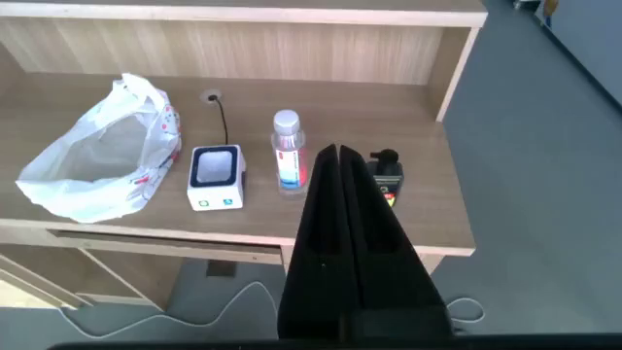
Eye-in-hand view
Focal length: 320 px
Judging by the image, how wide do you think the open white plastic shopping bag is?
30.7 cm
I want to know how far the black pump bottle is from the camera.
55.6 cm
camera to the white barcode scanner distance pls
58.9 cm
